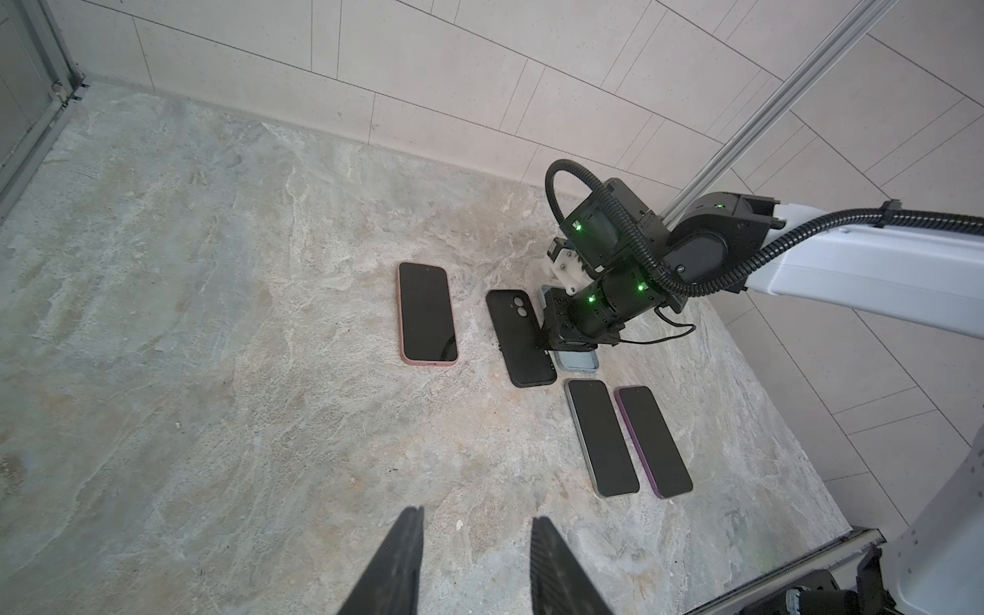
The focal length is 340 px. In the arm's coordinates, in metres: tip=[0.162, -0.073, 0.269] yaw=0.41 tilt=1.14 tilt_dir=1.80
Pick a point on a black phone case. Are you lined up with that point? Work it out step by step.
Black phone case: at (531, 370)
Spot straight below the gripper: (353, 580)
Gap right in the picture ≈ 0.194 m
Gap up in the picture ≈ 0.225 m
Picture right, in the arm's axes = (cos(yaw), sin(yaw)) = (cos(0.41), sin(0.41)) = (0.917, 0.399)
Picture up, in the arm's axes = (-sin(yaw), cos(yaw)) = (-0.399, 0.917)
Move = gap right · picture right + gap up · picture up = 0.194 · (0.917, 0.399) + 0.225 · (-0.399, 0.917) = (0.088, 0.284) m
Goal = tip + move = (0.162, -0.073) + (0.088, 0.284) = (0.250, 0.211) m
Length of the move = √(0.088² + 0.284²) = 0.297 m
Lined up (within 0.02 m)? 0.297 ≥ 0.02, so no
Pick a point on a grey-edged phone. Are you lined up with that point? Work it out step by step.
Grey-edged phone: at (592, 411)
Spot straight below the gripper: (353, 580)
Gap right in the picture ≈ 0.288 m
Gap up in the picture ≈ 0.182 m
Picture right, in the arm's axes = (cos(yaw), sin(yaw)) = (cos(0.41), sin(0.41)) = (0.917, 0.399)
Picture up, in the arm's axes = (-sin(yaw), cos(yaw)) = (-0.399, 0.917)
Move = gap right · picture right + gap up · picture up = 0.288 · (0.917, 0.399) + 0.182 · (-0.399, 0.917) = (0.191, 0.282) m
Goal = tip + move = (0.162, -0.073) + (0.191, 0.282) = (0.353, 0.209) m
Length of the move = √(0.191² + 0.282²) = 0.341 m
Lined up (within 0.02 m)? 0.341 ≥ 0.02, so no
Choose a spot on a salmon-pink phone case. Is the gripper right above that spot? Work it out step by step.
Salmon-pink phone case: at (411, 362)
Spot straight below the gripper: (353, 580)
Gap right in the picture ≈ 0.028 m
Gap up in the picture ≈ 0.204 m
Picture right, in the arm's axes = (cos(yaw), sin(yaw)) = (cos(0.41), sin(0.41)) = (0.917, 0.399)
Picture up, in the arm's axes = (-sin(yaw), cos(yaw)) = (-0.399, 0.917)
Move = gap right · picture right + gap up · picture up = 0.028 · (0.917, 0.399) + 0.204 · (-0.399, 0.917) = (-0.056, 0.198) m
Goal = tip + move = (0.162, -0.073) + (-0.056, 0.198) = (0.106, 0.125) m
Length of the move = √((-0.056)² + 0.198²) = 0.206 m
Lined up (within 0.02 m)? 0.206 ≥ 0.02, so no
